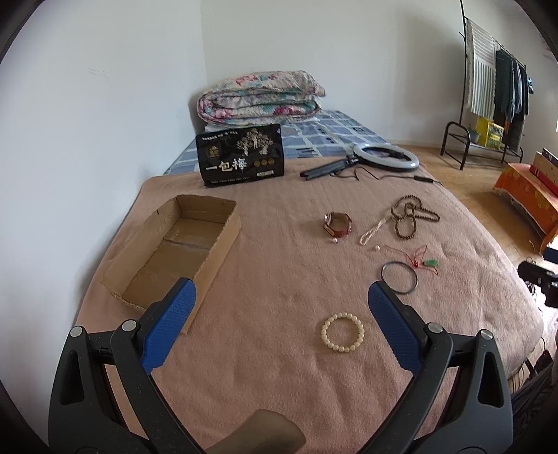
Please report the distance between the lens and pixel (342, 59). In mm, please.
1289

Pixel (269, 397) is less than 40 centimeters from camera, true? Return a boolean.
True

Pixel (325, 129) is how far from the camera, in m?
1.026

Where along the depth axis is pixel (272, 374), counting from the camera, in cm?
21.7

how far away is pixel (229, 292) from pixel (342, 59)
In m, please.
1.779

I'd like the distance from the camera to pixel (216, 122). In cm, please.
109.4

